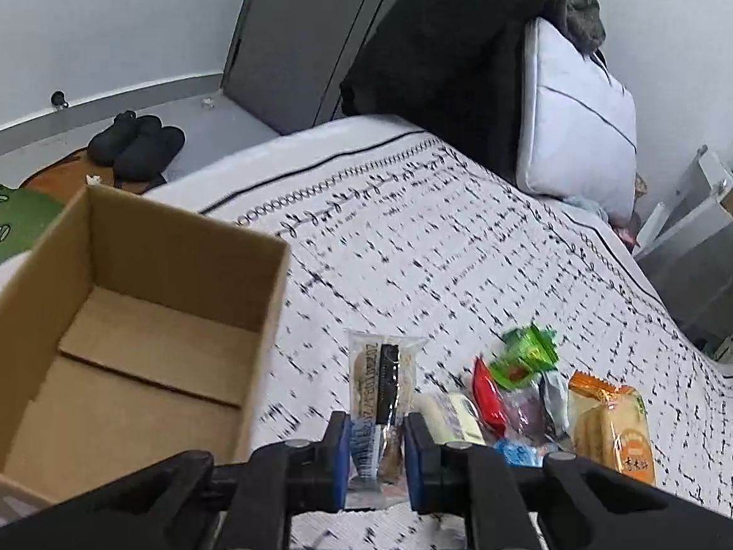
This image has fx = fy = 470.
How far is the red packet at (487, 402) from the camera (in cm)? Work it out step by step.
Physical size: about 6.5 cm
Endpoints: (474, 361), (499, 436)
Apparent size = sqrt((499 - 474)^2 + (436 - 361)^2) = 79 px
Depth = focal length * physical size / apparent size = 470 * 6.5 / 79 = 38.7 cm
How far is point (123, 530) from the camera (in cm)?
6.1
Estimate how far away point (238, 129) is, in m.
1.401
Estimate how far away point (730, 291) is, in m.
0.842
